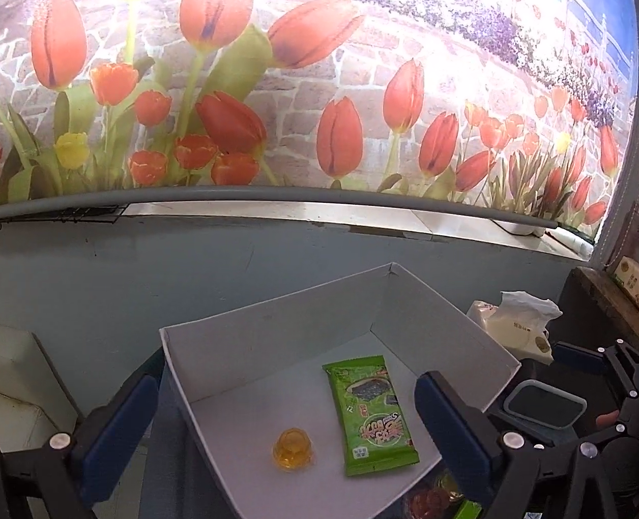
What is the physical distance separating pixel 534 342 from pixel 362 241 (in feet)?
0.99

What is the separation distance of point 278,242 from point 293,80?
0.22 meters

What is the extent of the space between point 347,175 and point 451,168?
0.16 m

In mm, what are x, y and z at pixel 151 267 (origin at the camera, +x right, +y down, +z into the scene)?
(-251, 8, 424)

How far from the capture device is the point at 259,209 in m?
0.44

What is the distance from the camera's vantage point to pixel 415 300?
37.1 centimetres

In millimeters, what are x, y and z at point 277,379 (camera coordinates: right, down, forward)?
(-47, 139, 343)

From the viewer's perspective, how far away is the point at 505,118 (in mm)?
389

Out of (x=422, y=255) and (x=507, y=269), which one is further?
(x=507, y=269)

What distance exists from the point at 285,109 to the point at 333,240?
0.656 feet

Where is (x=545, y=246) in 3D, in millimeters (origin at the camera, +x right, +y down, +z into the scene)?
(520, -41, 581)

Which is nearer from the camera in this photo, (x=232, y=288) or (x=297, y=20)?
(x=297, y=20)

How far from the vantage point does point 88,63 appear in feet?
0.75

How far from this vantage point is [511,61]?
0.33 meters

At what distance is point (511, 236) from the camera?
1.877ft

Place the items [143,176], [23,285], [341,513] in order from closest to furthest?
[341,513], [143,176], [23,285]

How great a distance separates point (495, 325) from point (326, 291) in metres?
0.25

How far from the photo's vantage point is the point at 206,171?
34.1cm

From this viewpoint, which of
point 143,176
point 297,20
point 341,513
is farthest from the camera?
point 143,176

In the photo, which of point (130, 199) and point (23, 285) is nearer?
point (130, 199)

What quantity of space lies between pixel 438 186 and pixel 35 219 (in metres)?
0.61

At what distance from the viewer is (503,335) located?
0.36m

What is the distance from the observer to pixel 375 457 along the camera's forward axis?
0.853 feet
